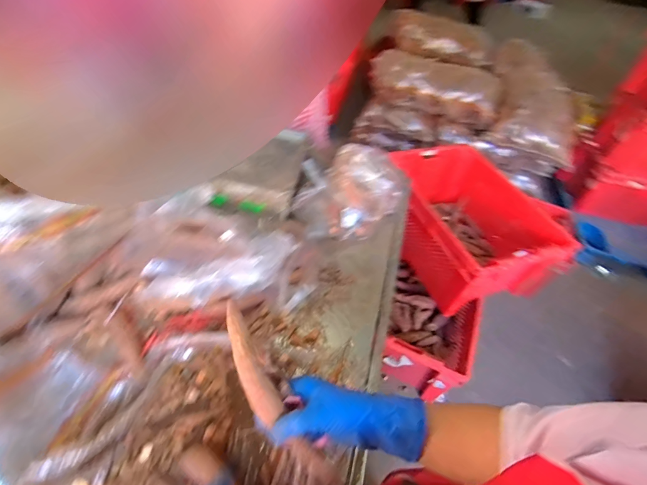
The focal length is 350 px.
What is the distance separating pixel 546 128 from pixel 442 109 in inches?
23.41

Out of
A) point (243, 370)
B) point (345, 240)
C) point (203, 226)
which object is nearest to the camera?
point (243, 370)

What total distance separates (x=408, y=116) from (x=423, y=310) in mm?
1110

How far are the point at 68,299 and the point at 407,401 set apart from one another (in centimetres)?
58.8

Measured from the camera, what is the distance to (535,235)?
1425 mm

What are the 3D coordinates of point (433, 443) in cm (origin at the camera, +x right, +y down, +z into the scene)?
(11.1, 20.2, 35.8)

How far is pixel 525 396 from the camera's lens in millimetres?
1735

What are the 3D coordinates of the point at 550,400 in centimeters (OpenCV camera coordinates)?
(110.5, 76.8, 172.2)

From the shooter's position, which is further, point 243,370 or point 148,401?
point 148,401

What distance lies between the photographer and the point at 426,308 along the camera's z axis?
1.465 meters

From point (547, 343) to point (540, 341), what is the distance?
3.3 centimetres

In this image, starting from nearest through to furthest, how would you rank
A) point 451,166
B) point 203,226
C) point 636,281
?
point 203,226 → point 451,166 → point 636,281

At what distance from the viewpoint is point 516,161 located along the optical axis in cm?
194.3

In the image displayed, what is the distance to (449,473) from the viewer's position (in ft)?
1.194

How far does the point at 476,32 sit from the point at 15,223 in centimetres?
281.2

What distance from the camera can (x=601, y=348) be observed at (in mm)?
1778

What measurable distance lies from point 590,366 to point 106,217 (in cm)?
213.7

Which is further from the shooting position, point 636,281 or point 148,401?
point 636,281

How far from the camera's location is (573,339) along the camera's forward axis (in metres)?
1.787

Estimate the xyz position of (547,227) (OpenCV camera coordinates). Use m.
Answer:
(0.883, -0.061, 1.378)

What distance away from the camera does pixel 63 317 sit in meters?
0.588

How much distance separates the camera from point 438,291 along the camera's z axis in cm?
128.6

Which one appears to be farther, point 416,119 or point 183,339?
point 416,119
